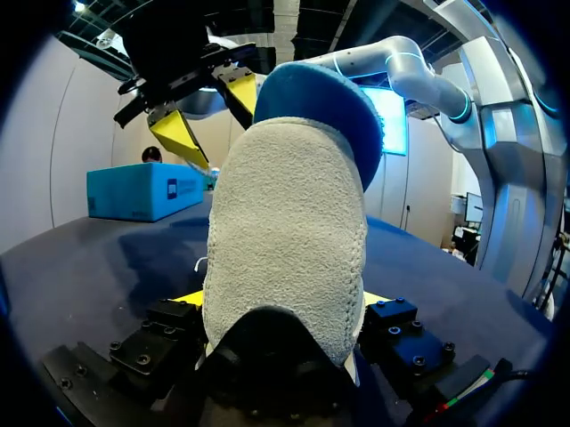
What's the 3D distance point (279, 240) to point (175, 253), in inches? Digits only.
9.3
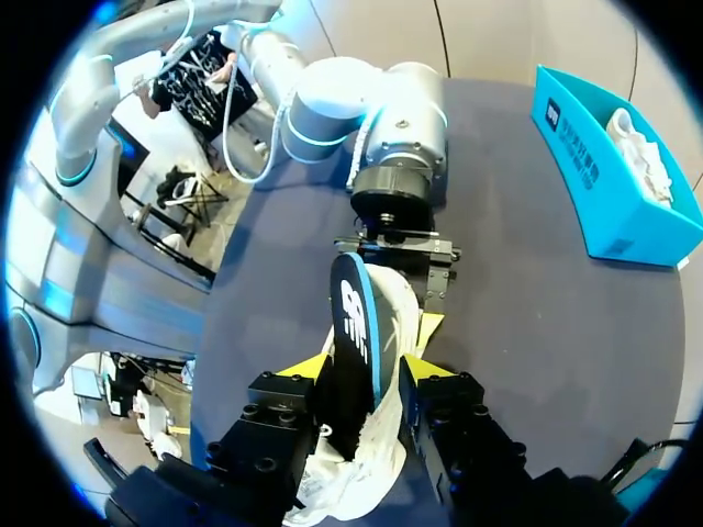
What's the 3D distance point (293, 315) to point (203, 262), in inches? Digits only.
74.0
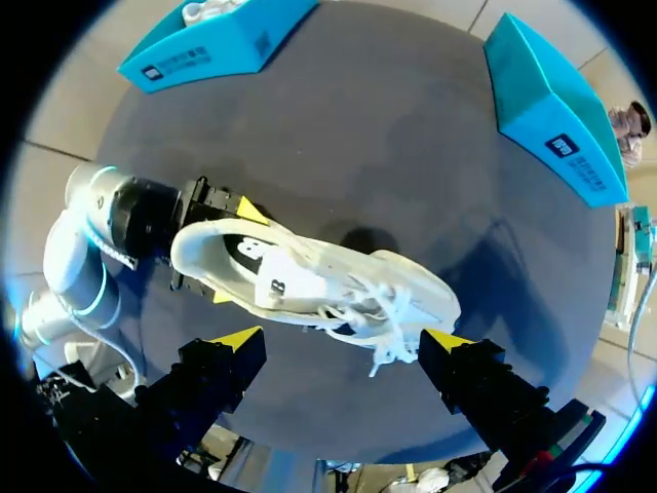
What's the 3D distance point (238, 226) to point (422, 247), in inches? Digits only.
8.1
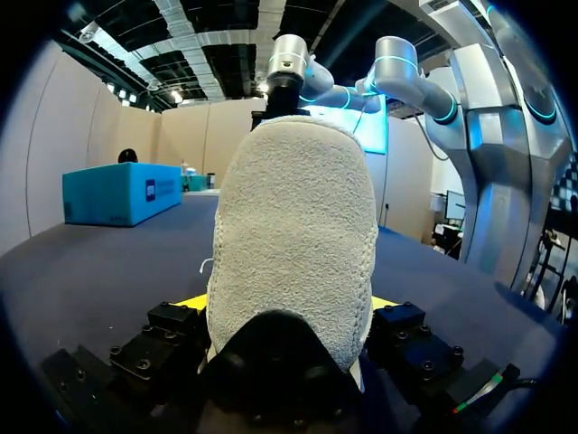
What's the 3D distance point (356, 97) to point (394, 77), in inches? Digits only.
12.2
